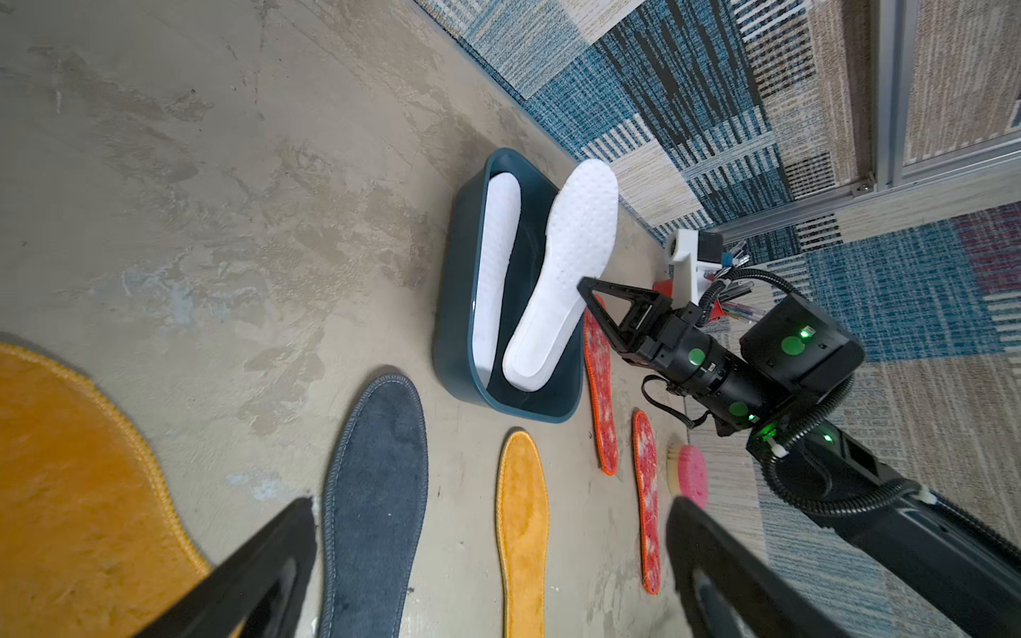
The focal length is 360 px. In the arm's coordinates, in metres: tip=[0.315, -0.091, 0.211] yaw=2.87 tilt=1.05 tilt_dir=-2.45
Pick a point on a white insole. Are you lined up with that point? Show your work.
White insole: at (583, 213)
Where the gripper would land, going straight down: (276, 469)
Error right in the image ~ 0.220 m
Error up in the image ~ 0.226 m
Image right, in the arm's axes = (cos(yaw), sin(yaw)) = (cos(2.87), sin(2.87)) = (-0.963, 0.268)
Image up, in the arm's axes = (-sin(yaw), cos(yaw)) = (-0.268, -0.963)
Move = error right * image right + error up * image up = 0.220 * (-0.963, 0.268) + 0.226 * (-0.268, -0.963) = (-0.272, -0.159) m
Goal = tip + move = (0.315, -0.091) + (-0.272, -0.159) = (0.043, -0.250) m
Distance to move = sqrt((-0.272)**2 + (-0.159)**2) = 0.315 m
Lined up (within 0.02 m)? 0.315 >= 0.02, so no
